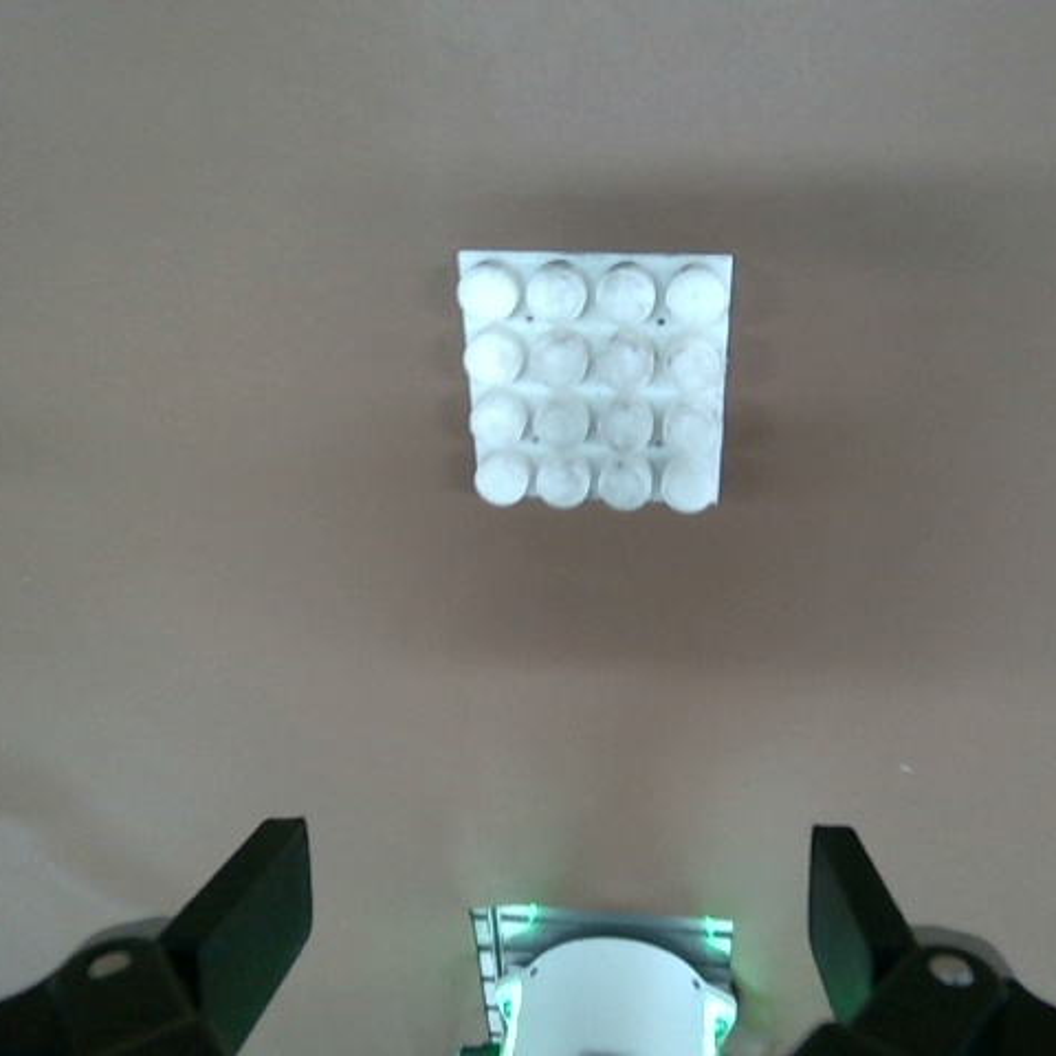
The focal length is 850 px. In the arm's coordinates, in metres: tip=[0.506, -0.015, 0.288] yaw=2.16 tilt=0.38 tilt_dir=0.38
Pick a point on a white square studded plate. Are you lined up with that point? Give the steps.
White square studded plate: pixel (597, 350)
Spot straight below the gripper: (641, 387)
Error right in the picture ≈ -0.021 m
Error up in the picture ≈ 0.015 m
Picture right, in the arm's axes = (cos(yaw), sin(yaw)) = (cos(2.16), sin(2.16)) = (-0.556, 0.831)
Picture up, in the arm's axes = (-sin(yaw), cos(yaw)) = (-0.831, -0.556)
Move = error right × picture right + error up × picture up = -0.021 × (-0.556, 0.831) + 0.015 × (-0.831, -0.556) = (-0.001, -0.026) m
Goal = tip + move = (0.506, -0.015) + (-0.001, -0.026) = (0.505, -0.041) m
Length of the move = √((-0.001)² + (-0.026)²) = 0.026 m
Lined up (within 0.02 m)? 0.026 ≥ 0.02, so no
